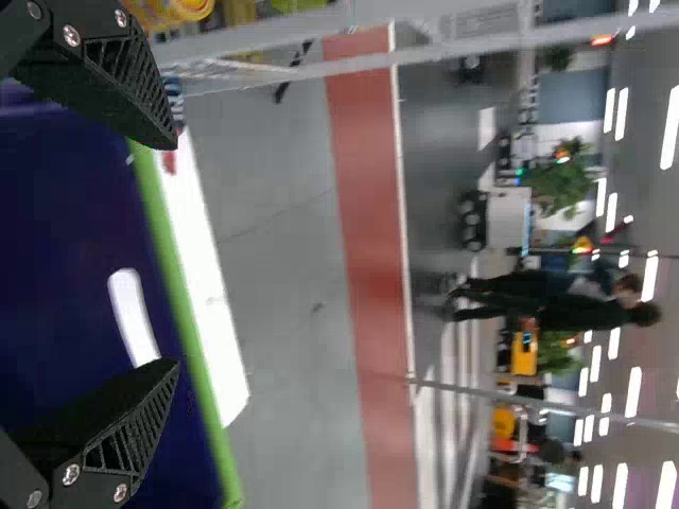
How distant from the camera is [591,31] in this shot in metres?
0.417

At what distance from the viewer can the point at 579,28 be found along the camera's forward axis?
418 mm
